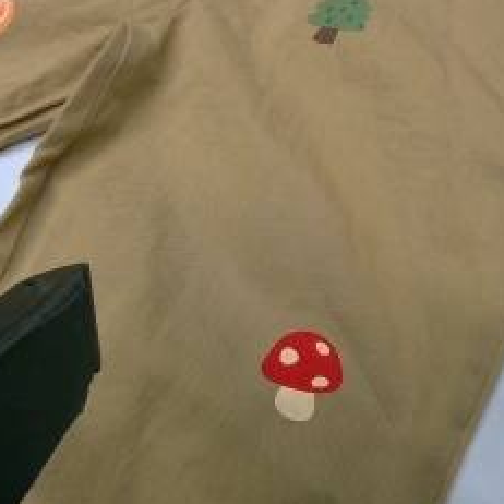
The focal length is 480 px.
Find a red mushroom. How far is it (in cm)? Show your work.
Location: (302, 367)
Endpoints: (275, 398), (329, 341)
Apparent span = √((329 - 275)² + (398 - 341)²) = 79 px
Actual span ≈ 2.4 cm
Distance from the camera = focal length × actual span / apparent span = 480 × 2.4 / 79 = 14.6 cm
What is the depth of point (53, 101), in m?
0.196
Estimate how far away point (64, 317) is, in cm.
7.2
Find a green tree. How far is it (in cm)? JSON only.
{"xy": [343, 18], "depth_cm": 22.6}
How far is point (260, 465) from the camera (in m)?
0.130
